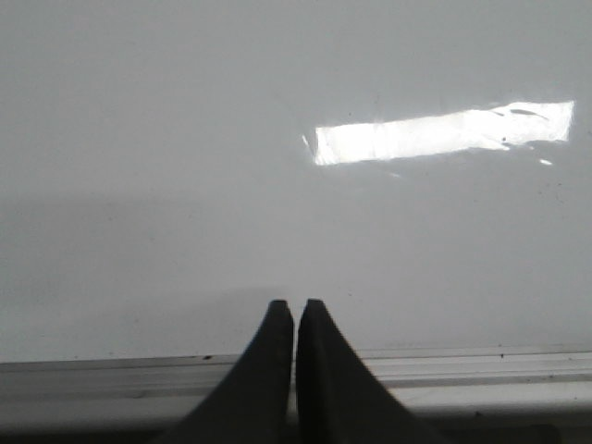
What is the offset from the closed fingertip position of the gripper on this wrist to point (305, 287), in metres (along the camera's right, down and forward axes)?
(0.004, -0.005, 0.038)

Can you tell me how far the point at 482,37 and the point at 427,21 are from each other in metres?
0.021

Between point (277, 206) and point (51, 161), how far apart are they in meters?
0.078

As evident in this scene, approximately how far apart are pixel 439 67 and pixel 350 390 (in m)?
0.131

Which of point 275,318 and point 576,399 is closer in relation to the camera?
point 275,318

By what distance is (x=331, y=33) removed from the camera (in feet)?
0.560

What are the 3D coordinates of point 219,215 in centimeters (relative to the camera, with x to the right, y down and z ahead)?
(-2.7, 0.4, 15.9)

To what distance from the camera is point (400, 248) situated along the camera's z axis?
15.7cm

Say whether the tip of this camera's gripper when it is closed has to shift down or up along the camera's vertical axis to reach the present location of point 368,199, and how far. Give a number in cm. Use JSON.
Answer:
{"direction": "up", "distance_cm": 3.5}

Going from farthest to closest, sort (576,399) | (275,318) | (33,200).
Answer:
(33,200)
(576,399)
(275,318)

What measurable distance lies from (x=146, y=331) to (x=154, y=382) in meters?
0.019

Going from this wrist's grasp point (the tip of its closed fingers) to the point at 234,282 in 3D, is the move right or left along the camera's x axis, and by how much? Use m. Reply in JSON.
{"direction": "left", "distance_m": 0.021}

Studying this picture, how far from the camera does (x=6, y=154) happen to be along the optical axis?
15.6 centimetres

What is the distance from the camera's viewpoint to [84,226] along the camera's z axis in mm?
157

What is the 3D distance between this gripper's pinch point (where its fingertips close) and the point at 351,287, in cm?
4.2

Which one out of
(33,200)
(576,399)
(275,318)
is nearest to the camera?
(275,318)

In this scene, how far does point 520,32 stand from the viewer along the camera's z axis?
17.4cm

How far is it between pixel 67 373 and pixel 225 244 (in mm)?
61

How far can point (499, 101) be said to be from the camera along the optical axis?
167mm

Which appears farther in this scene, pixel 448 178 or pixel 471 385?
pixel 448 178

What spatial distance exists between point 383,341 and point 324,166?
62 millimetres

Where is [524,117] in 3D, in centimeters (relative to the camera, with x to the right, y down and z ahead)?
(8.4, -3.2, 16.9)

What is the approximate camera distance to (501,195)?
16.2 cm

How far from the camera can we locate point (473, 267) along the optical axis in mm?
156

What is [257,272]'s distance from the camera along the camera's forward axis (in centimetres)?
15.5

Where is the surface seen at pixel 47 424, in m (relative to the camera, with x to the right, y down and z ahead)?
(-0.070, 0.062, 0.129)
